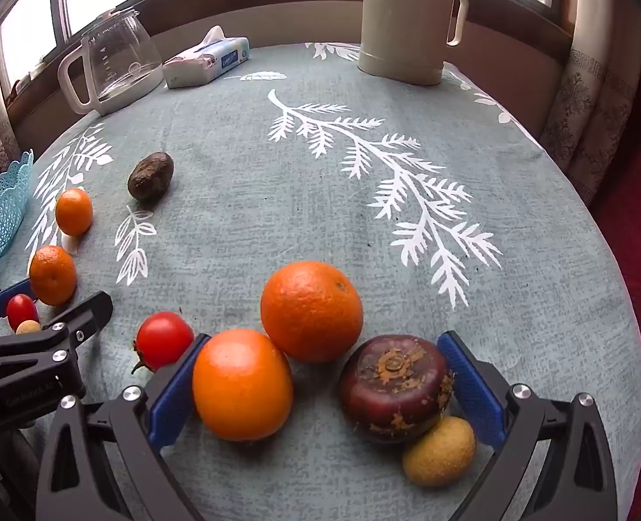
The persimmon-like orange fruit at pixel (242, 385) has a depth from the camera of 7 centimeters.
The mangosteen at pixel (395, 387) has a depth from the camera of 8 centimeters.
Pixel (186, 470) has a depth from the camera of 7 centimeters.
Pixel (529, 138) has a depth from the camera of 20 centimeters.
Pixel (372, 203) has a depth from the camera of 15 centimeters.
